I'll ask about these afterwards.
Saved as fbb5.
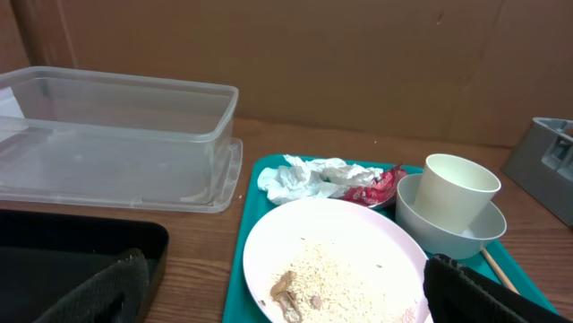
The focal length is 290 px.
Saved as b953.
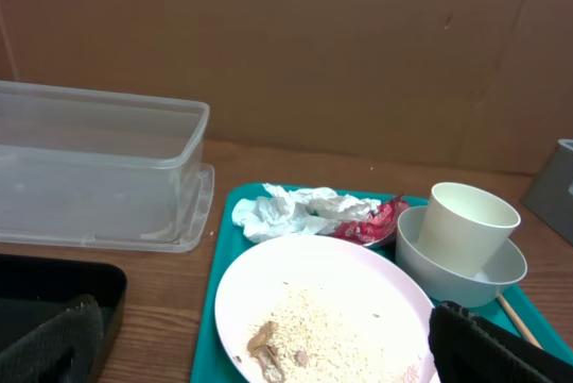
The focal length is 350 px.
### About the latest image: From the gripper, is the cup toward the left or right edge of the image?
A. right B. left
A

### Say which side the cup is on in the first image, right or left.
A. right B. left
A

